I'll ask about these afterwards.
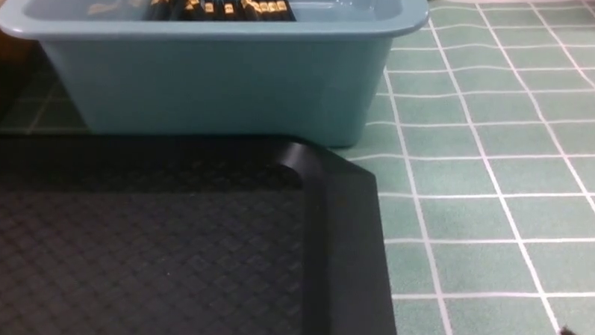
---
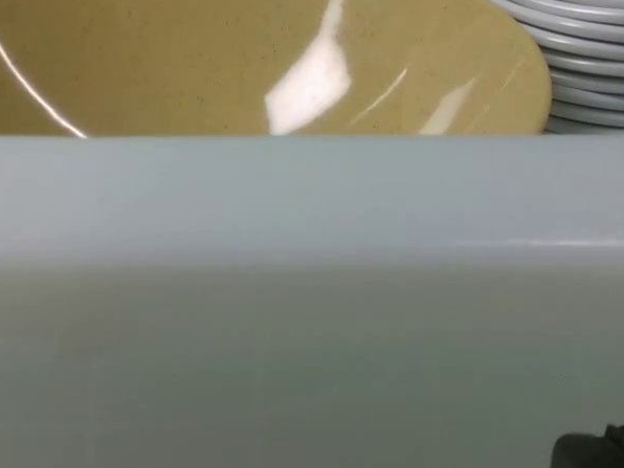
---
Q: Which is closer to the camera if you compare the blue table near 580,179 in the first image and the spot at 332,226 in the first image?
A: the spot at 332,226 in the first image
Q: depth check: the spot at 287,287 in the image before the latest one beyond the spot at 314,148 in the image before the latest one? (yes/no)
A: no
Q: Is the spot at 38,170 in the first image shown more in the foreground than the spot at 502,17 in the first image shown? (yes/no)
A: yes
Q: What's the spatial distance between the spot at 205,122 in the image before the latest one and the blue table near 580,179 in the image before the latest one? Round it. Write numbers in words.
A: twenty-two centimetres
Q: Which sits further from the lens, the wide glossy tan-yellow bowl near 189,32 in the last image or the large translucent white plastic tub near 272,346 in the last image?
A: the wide glossy tan-yellow bowl
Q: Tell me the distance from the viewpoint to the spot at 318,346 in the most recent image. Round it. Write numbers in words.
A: fourteen centimetres
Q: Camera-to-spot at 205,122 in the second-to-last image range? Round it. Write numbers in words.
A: forty-one centimetres
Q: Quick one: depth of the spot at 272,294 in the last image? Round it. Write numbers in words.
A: thirteen centimetres
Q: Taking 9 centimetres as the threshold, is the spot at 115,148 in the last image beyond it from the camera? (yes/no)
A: yes
